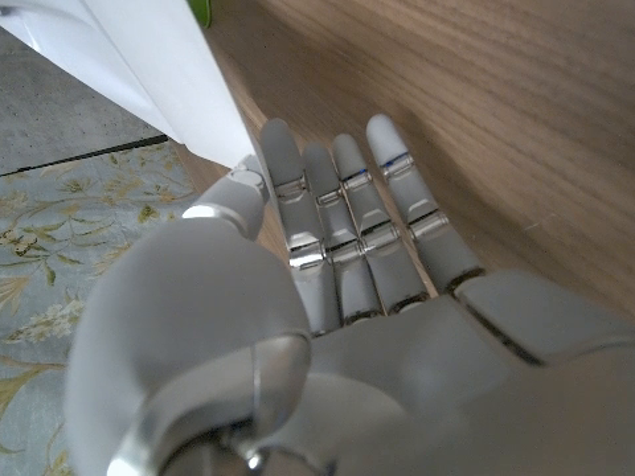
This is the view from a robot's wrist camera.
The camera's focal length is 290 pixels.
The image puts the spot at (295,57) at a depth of 261 millimeters.
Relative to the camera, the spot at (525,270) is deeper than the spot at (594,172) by 33 millimeters.
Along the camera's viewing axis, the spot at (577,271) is 134 millimeters out.
